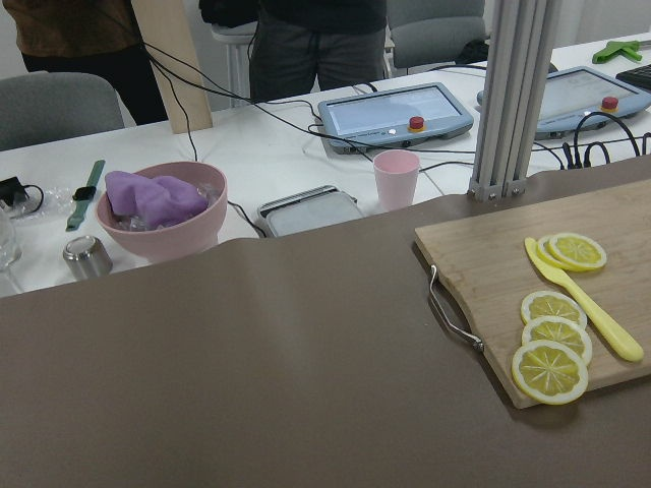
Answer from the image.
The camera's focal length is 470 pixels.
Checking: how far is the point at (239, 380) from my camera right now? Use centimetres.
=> Approx. 44.2 centimetres
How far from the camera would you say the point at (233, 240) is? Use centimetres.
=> Approx. 58.2 centimetres
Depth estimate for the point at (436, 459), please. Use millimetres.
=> Approx. 371 millimetres
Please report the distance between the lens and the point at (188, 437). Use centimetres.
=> Approx. 40.3 centimetres
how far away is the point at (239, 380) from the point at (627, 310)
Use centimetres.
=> Approx. 37.0 centimetres
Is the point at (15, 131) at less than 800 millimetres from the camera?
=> No
